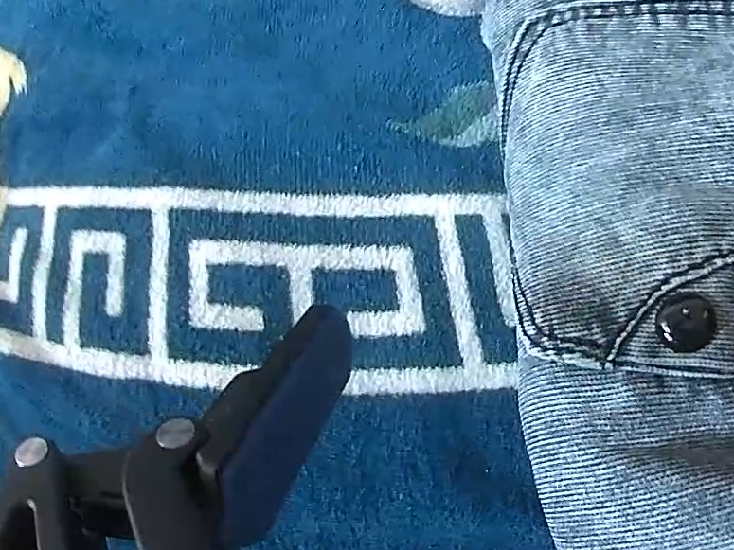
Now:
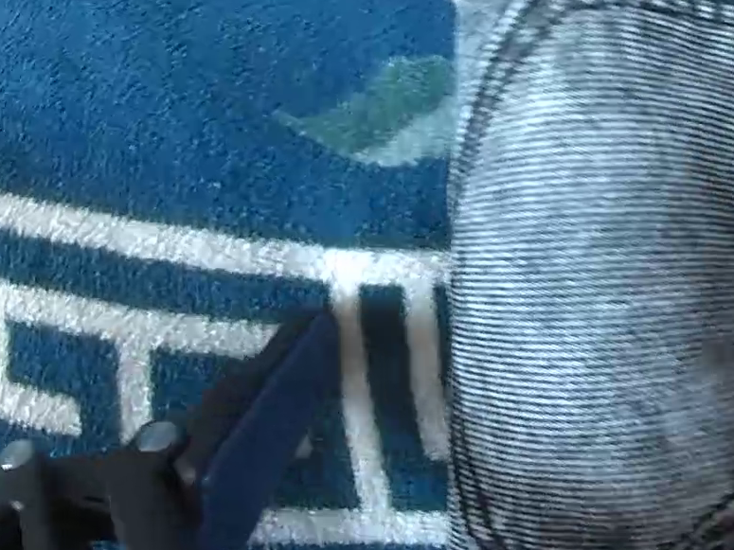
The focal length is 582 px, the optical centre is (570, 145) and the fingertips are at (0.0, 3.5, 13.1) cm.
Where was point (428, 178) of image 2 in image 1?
[489, 151]
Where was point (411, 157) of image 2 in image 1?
[477, 141]
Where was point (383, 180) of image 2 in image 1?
[461, 154]
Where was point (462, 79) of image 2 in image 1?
[498, 84]
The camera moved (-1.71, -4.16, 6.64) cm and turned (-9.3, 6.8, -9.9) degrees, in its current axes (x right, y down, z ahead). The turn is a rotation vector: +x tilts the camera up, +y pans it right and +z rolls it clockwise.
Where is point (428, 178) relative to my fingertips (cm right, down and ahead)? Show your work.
Match in image 1: (489, 151)
Lens distortion: small
Without the rotation = (489, 151) rotated by (9.3, -6.8, 9.9) degrees = (424, 34)
Shift in y = 34 - 178 = -144 px
Pixels from centre = 34 - 145 = -111 px
Depth = (focal length * move down - pixels from centre * move ahead) / shift = (582 * (-4.16) - (-111) * 6.64) / (-144) = (-2421.12 - (-737.04)) / (-144) = -1684.08 / (-144) = 11.7 cm
Right of the camera = (x - centre x) * depth / focal length = (428 - 570) * 11.7 / 582 = -2.9 cm
Down from the camera = (y - centre y) * depth / focal length = (178 - 145) * 11.7 / 582 = 0.7 cm
From the fingertips = (right, down, depth) - fingertips = (-2.9, 0.7, 11.7) - (0.0, 3.5, 13.1) = (-2.9, -2.8, -1.4) cm
Between the fingers? no
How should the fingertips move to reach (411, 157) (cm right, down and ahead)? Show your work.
Match in image 1: (477, 141)
Lens distortion: small
Without the rotation = (477, 141) rotated by (9.3, -6.8, 9.9) degrees = (413, 22)
Shift in y = 22 - 157 = -135 px
Pixels from centre = 22 - 145 = -123 px
Depth = (focal length * move down - pixels from centre * move ahead) / shift = (582 * (-4.16) - (-123) * 6.64) / (-135) = (-2421.12 - (-816.72)) / (-135) = -1604.4 / (-135) = 11.9 cm
Right of the camera = (x - centre x) * depth / focal length = (411 - 570) * 11.9 / 582 = -3.3 cm
Down from the camera = (y - centre y) * depth / focal length = (157 - 145) * 11.9 / 582 = 0.2 cm
From the fingertips = (right, down, depth) - fingertips = (-3.3, 0.2, 11.9) - (0.0, 3.5, 13.1) = (-3.3, -3.3, -1.2) cm
Between the fingers? no
